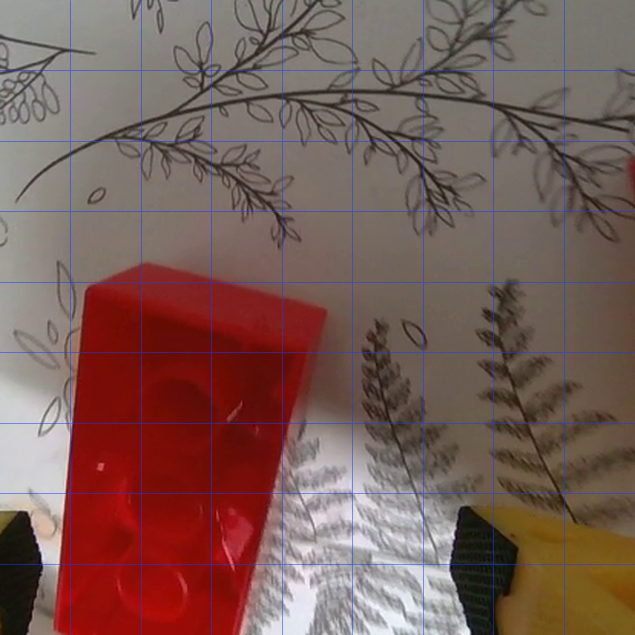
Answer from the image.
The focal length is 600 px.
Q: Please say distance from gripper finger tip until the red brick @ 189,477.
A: 1.5cm.
